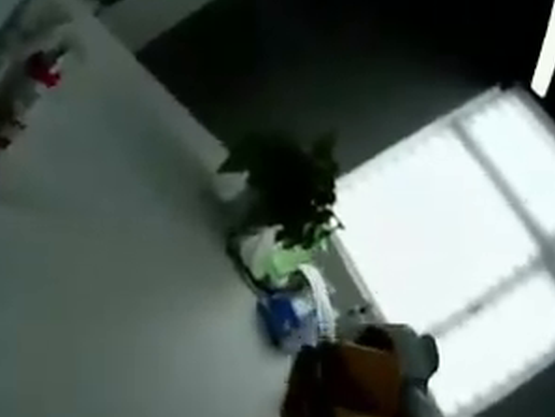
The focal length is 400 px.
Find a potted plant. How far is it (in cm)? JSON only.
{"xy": [288, 219], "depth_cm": 112.1}
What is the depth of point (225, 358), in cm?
63.1
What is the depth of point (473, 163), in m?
2.555
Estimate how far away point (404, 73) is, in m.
2.764
